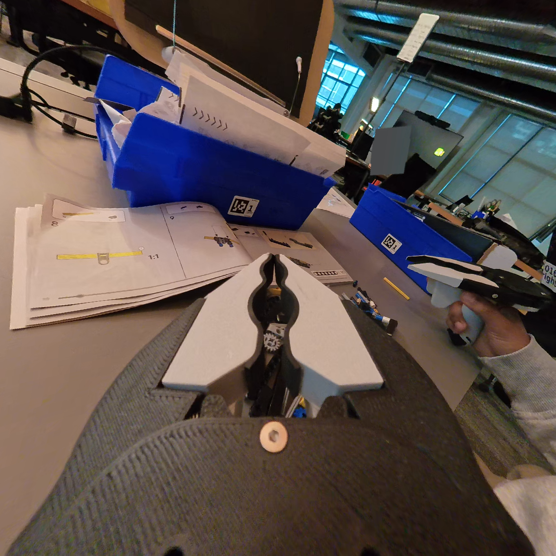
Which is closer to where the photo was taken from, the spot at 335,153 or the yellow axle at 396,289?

Pretty sure it's the spot at 335,153.

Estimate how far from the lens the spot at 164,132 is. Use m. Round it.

Looks like 0.21 meters.

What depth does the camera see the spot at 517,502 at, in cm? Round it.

Close to 19 centimeters.

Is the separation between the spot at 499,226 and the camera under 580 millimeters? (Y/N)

N

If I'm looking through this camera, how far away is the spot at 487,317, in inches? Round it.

Somewhere near 12 inches.

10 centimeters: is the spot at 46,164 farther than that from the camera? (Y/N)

Y

